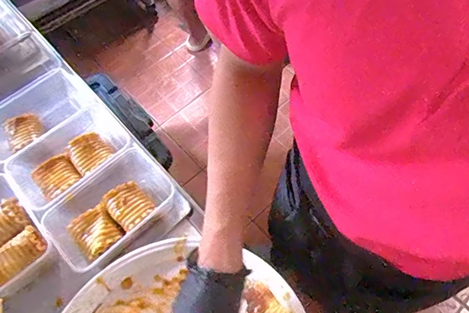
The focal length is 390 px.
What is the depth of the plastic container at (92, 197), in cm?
58.8
